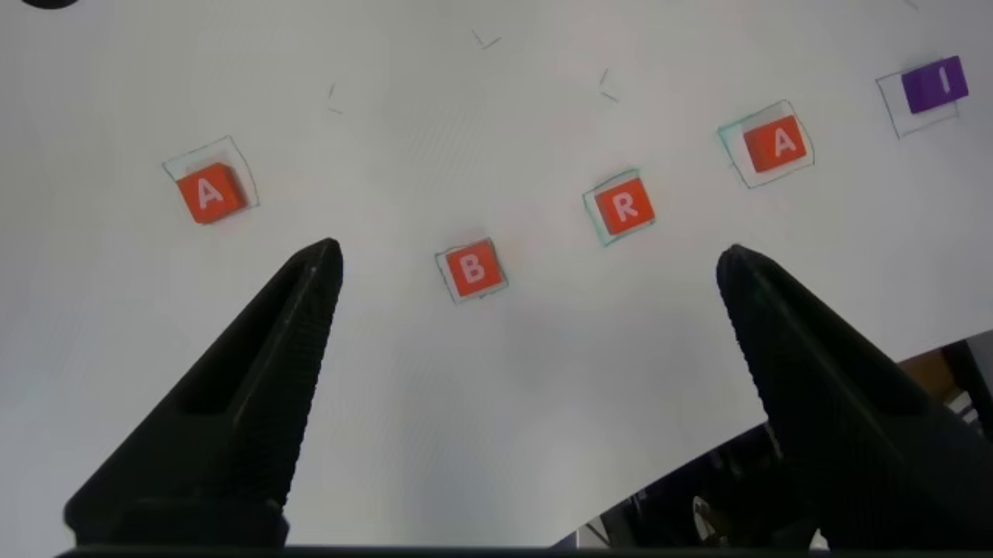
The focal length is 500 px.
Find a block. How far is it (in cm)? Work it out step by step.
Position in the image: (208, 186)
Edges: (189, 204), (236, 181)
Apparent size = √((236 - 189)² + (204 - 181)²) = 52 px
Actual size ≈ 3.2 cm
Depth = focal length · actual size / apparent size = 500 · 3.2 / 52 = 30.8 cm
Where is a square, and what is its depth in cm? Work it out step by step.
Position in the image: (778, 113)
Edges: (754, 114), (782, 178)
Apparent size = √((782 - 754)² + (178 - 114)²) = 70 px
Actual size ≈ 4.9 cm
Depth = focal length · actual size / apparent size = 500 · 4.9 / 70 = 35.0 cm
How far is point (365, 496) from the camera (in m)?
0.344
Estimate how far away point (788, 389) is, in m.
0.095
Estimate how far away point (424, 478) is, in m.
0.346
